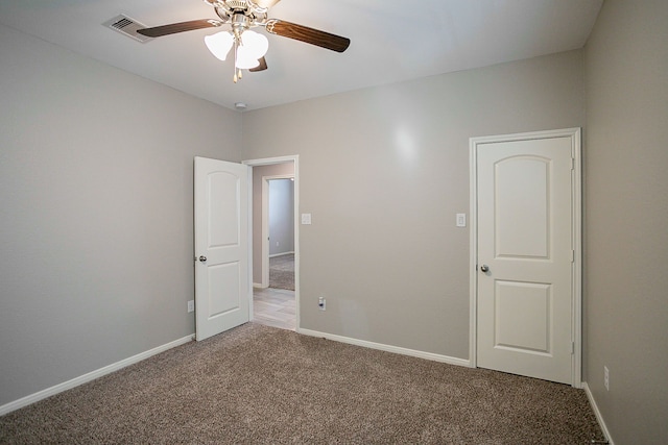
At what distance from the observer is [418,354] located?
302 centimetres

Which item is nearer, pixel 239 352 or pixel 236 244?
pixel 239 352

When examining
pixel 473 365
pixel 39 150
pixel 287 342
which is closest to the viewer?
pixel 39 150

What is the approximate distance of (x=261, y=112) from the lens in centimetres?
386

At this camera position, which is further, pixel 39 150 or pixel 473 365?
pixel 473 365

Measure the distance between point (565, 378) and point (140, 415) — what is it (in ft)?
10.3

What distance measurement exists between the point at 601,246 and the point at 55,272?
12.6 feet

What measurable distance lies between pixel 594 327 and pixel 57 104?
425 cm

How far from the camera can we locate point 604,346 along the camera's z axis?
1960mm

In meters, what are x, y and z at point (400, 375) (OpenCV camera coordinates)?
(0.56, 1.29, 2.65)

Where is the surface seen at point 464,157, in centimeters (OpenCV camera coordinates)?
(116, -57, 279)

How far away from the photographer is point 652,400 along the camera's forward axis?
1300 mm

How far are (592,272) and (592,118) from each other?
1094mm

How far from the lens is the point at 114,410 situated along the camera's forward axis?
2180 millimetres

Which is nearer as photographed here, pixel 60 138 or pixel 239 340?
pixel 60 138

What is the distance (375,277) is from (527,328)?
4.46 ft

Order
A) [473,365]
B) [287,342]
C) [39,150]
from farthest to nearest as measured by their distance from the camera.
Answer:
[287,342] > [473,365] > [39,150]

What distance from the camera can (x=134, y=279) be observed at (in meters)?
2.91

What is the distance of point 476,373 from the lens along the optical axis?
2682 mm

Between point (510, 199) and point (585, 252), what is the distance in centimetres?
65

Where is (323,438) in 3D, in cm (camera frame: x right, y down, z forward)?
(-7, 130, 190)

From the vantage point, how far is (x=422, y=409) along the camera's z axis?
2189 millimetres

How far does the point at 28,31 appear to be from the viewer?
221cm
